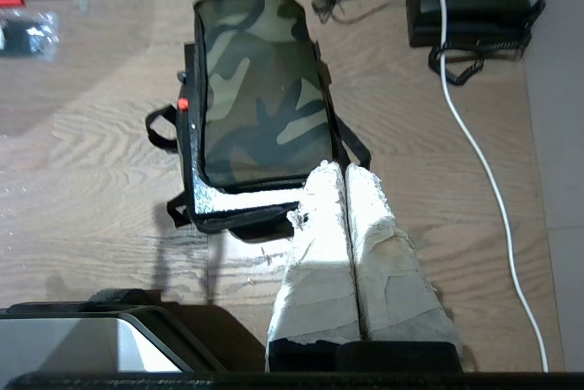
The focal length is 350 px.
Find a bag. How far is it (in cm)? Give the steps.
Location: (254, 120)
Edges: (195, 22), (284, 214)
Span in the image = sqrt((284 - 195)^2 + (214 - 22)^2) = 212 px
Actual span ≈ 31.8 cm
Depth = focal length * actual span / span in the image = 350 * 31.8 / 212 = 52.5 cm
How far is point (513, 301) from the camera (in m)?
0.61
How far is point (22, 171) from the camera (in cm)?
67.7
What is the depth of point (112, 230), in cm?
65.1
